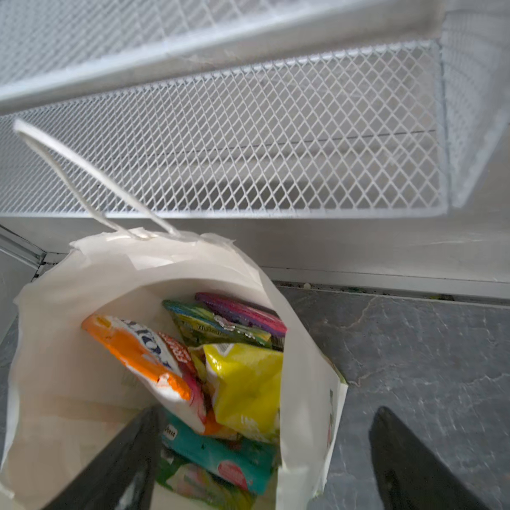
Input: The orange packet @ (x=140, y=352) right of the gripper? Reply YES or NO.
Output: NO
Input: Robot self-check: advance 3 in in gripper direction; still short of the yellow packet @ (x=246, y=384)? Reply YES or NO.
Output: YES
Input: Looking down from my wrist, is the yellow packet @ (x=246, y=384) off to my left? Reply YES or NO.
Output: YES
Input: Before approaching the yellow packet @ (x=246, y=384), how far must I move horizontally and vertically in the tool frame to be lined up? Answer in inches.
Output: left 0.8 in, down 3.9 in
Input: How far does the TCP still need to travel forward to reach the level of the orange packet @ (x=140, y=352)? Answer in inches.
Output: ~3.7 in
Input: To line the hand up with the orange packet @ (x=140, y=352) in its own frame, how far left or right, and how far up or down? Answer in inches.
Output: left 3.8 in, down 2.6 in
